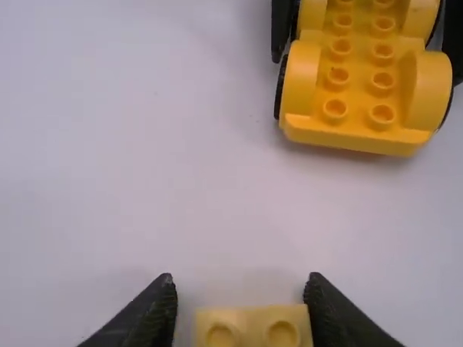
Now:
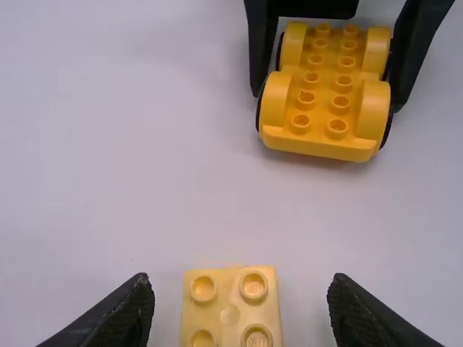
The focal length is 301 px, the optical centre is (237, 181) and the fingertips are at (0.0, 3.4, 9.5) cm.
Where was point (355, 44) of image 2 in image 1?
out of view
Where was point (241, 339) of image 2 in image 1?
out of view
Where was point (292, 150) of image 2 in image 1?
[323, 144]
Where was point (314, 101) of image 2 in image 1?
[349, 80]
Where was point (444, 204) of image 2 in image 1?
out of view
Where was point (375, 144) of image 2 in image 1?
[429, 135]
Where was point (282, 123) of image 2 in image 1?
[311, 110]
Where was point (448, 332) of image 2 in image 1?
out of view
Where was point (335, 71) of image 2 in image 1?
[369, 35]
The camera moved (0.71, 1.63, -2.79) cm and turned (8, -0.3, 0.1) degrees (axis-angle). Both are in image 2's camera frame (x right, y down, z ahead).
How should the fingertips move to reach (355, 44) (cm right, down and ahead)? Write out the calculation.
Same point in image 1: out of view, so can't triangulate
Estimated depth ≈ 15.6 cm
Right of the camera = (x - centre x) · depth / focal length = (355 - 237) · 15.6 / 301 = 6.1 cm
Down from the camera = (y - centre y) · depth / focal length = (44 - 181) · 15.6 / 301 = -7.1 cm
Offset = (right, down, depth) - fingertips = (6.1, -7.1, 15.6) - (0.0, 3.4, 9.5) = (6.1, -10.5, 6.1) cm
Between the fingers? no
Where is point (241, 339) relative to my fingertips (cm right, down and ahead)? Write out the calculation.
Same point in image 1: out of view, so can't triangulate
Estimated depth ≈ 8.5 cm
Right of the camera = (x - centre x) · depth / focal length = (241 - 237) · 8.5 / 301 = 0.1 cm
Down from the camera = (y - centre y) · depth / focal length = (339 - 181) · 8.5 / 301 = 4.5 cm
Offset = (right, down, depth) - fingertips = (0.1, 4.5, 8.5) - (0.0, 3.4, 9.5) = (0.1, 1.1, -1.0) cm
Between the fingers? yes
